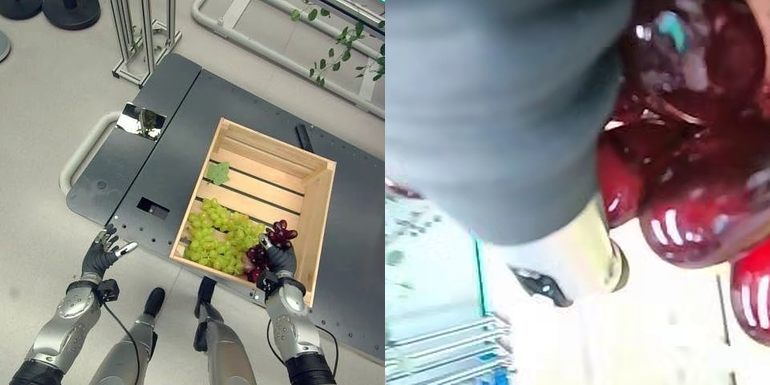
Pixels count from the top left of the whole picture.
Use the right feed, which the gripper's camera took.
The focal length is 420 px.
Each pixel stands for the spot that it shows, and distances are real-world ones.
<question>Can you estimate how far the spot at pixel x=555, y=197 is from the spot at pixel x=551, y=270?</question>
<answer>About 2.2 cm</answer>
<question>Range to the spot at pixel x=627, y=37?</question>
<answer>About 7.3 cm</answer>
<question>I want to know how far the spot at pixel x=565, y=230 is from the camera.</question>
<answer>About 7.6 cm</answer>
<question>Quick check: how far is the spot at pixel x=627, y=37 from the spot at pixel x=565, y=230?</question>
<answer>About 3.5 cm</answer>
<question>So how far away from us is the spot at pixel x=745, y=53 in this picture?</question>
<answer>About 7.1 cm</answer>
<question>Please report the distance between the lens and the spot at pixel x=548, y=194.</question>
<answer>About 6.8 cm</answer>
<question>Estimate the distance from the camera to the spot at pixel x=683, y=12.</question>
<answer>About 6.9 cm</answer>
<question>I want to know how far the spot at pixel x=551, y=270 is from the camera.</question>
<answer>About 8.5 cm</answer>
